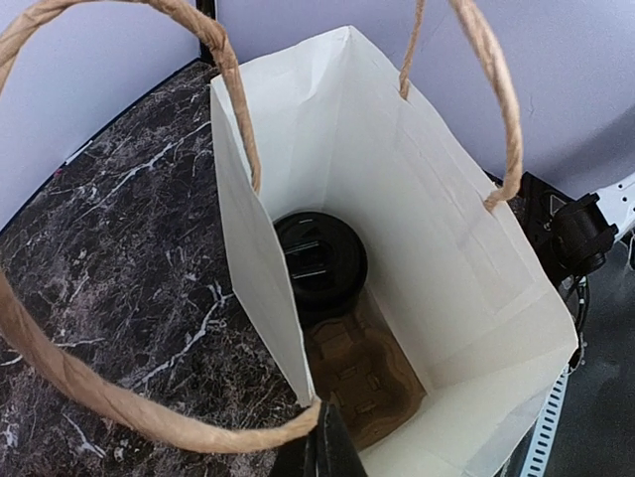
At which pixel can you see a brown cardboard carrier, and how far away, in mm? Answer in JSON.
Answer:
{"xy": [364, 376], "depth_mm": 316}

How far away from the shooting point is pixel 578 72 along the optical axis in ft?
1.197

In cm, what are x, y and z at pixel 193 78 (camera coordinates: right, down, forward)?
(-22.9, -32.1, 60.0)

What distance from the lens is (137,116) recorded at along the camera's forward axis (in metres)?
0.531

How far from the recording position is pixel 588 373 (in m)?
0.350

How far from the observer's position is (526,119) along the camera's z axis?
1.569 ft

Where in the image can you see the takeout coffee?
[318, 263]

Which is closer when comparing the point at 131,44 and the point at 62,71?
the point at 62,71

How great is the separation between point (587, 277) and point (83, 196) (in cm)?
81.6

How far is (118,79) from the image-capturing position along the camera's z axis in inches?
20.26

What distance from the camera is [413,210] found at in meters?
0.238

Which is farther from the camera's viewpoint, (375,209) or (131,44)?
(131,44)

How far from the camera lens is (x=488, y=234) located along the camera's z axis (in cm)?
18.9

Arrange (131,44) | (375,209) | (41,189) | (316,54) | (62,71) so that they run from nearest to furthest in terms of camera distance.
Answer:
(316,54) < (375,209) < (62,71) < (41,189) < (131,44)

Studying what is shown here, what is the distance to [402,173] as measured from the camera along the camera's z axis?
230 mm

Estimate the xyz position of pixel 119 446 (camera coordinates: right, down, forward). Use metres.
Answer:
(-0.201, 0.219, 0.276)

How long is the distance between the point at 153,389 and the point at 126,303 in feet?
0.353

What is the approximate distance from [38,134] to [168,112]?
235 mm

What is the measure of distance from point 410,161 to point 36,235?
505mm
